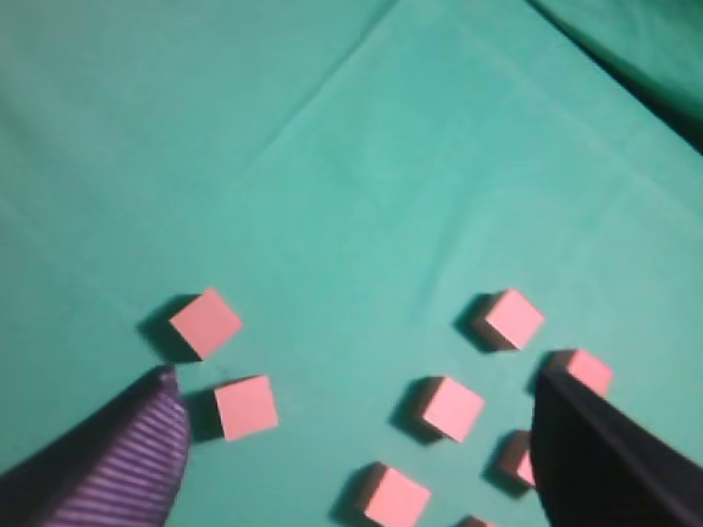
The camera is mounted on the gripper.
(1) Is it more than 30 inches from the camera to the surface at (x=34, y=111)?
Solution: no
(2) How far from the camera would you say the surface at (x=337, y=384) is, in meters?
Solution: 0.384 meters
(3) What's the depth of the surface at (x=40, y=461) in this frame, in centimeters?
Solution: 8.3 centimeters
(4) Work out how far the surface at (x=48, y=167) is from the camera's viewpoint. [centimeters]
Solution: 37.2 centimeters
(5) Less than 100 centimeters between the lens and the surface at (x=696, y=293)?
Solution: yes
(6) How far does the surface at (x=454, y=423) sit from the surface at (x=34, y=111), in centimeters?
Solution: 32.4 centimeters
